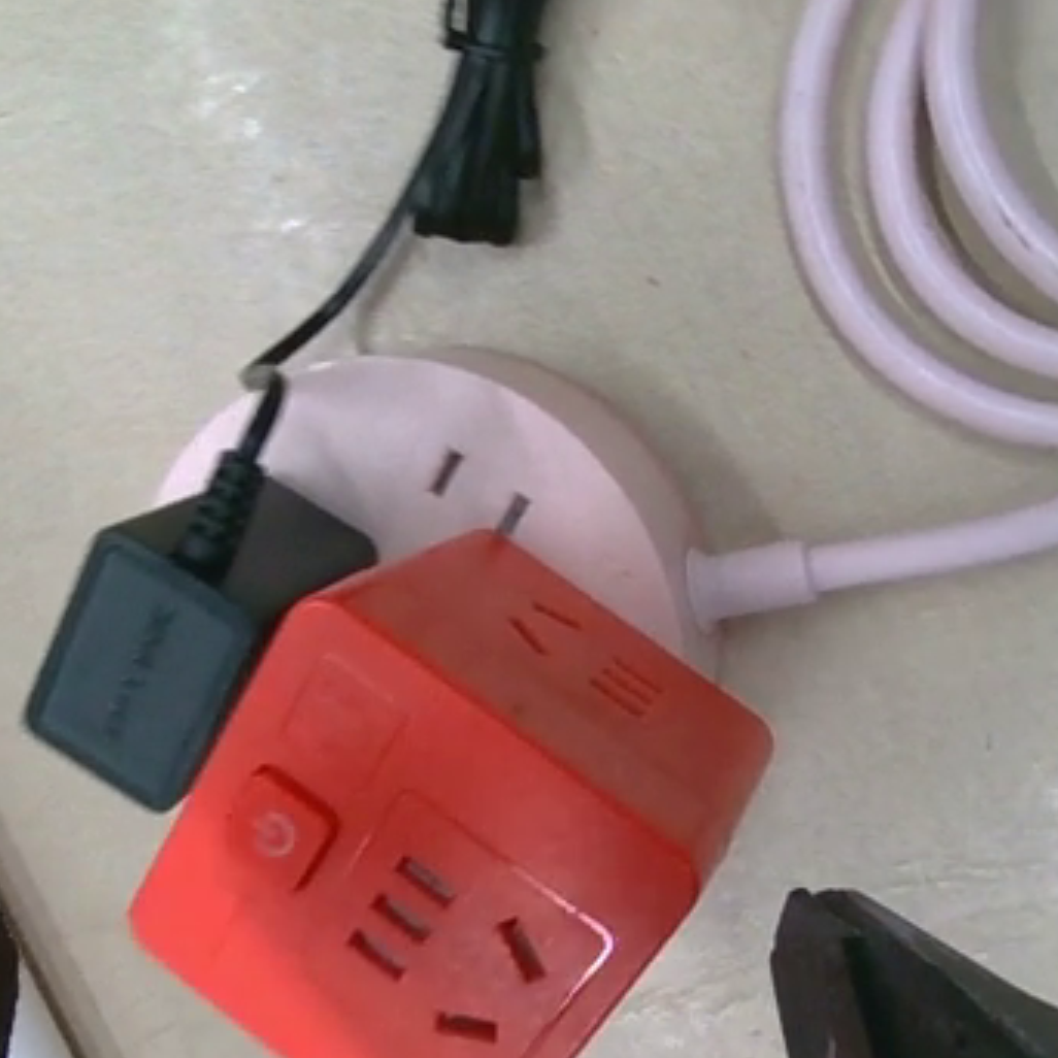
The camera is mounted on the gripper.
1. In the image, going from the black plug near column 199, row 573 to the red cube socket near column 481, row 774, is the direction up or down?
down
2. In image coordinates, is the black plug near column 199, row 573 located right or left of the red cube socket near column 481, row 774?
left
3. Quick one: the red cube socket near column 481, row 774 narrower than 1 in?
no
